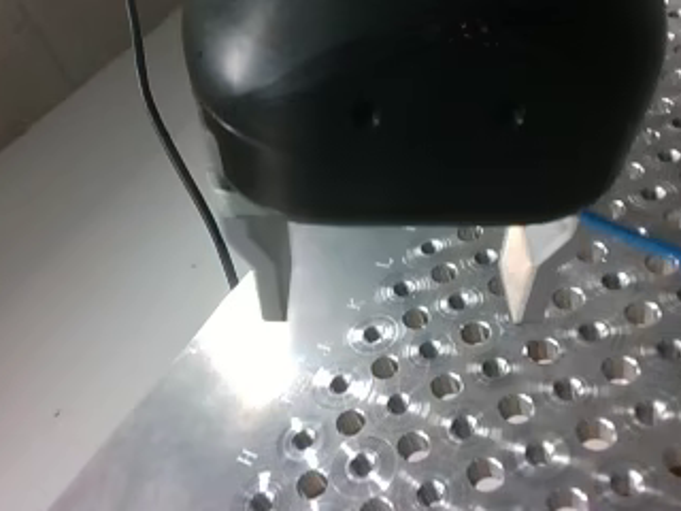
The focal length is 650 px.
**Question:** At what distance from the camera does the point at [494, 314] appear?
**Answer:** 0.189 m

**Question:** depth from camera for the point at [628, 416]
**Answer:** 0.154 m

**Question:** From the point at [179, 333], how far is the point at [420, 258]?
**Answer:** 1.097 m

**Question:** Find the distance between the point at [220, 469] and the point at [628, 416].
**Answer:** 0.108 m

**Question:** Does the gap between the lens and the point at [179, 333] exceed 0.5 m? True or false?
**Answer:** true

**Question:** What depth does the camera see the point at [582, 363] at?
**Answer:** 0.168 m

